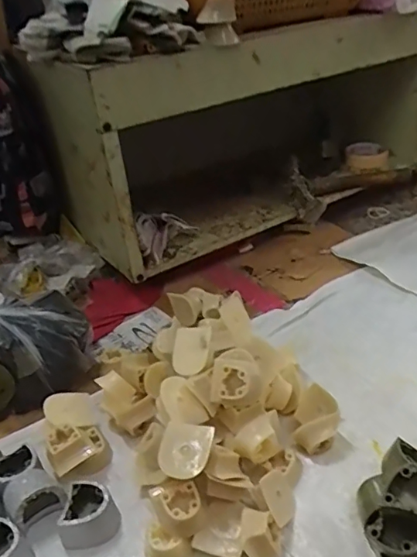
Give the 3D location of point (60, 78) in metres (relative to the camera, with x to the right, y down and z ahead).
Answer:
(-0.179, -0.241, 0.659)

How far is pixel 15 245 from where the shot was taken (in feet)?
2.715

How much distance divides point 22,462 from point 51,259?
1.126 ft

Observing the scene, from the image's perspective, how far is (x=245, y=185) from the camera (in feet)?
3.694

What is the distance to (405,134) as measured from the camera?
3.215 feet

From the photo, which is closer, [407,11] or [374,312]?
[374,312]

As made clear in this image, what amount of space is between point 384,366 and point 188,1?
507 mm

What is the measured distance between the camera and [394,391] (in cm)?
54.1

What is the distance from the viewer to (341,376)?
1.875ft

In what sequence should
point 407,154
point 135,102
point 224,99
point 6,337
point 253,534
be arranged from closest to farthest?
point 253,534, point 6,337, point 135,102, point 224,99, point 407,154

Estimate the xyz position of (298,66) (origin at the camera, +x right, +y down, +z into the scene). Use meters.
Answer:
(0.127, -0.295, 0.741)

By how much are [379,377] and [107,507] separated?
0.319 meters

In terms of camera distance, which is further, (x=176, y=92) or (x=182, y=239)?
(x=182, y=239)

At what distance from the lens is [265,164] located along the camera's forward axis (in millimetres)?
1122

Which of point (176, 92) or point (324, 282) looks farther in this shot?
point (324, 282)

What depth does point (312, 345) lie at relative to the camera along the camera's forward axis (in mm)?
625

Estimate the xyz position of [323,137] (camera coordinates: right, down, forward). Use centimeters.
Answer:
(21.0, -25.6, 95.2)

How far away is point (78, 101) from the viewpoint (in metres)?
0.660

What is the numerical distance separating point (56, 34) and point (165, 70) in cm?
13.8

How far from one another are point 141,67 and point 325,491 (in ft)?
1.644

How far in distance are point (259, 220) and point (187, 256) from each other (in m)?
0.143

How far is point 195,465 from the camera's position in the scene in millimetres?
409

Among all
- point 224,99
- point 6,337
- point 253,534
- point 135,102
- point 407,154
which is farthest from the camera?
point 407,154
